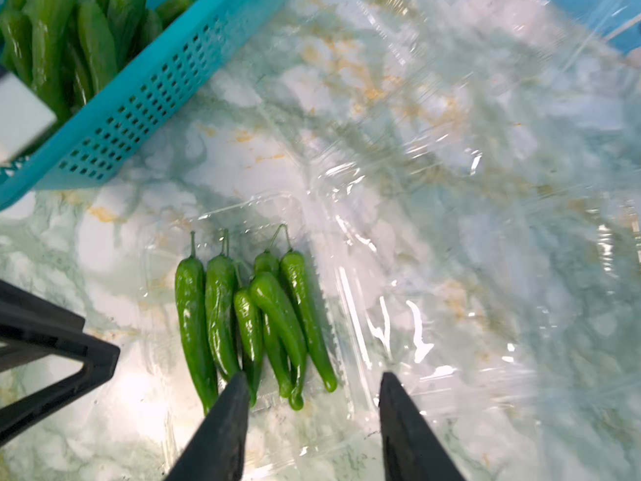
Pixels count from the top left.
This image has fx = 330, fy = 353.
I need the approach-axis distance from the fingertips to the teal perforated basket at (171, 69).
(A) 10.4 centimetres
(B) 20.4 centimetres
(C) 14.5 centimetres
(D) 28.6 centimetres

(B) 20.4 centimetres

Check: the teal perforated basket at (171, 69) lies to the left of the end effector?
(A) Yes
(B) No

(A) Yes

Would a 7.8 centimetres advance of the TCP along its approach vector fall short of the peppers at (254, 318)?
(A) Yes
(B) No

(A) Yes

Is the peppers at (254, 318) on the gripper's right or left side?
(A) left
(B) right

(A) left

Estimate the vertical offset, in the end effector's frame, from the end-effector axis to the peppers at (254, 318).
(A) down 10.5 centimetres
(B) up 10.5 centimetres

(A) down 10.5 centimetres

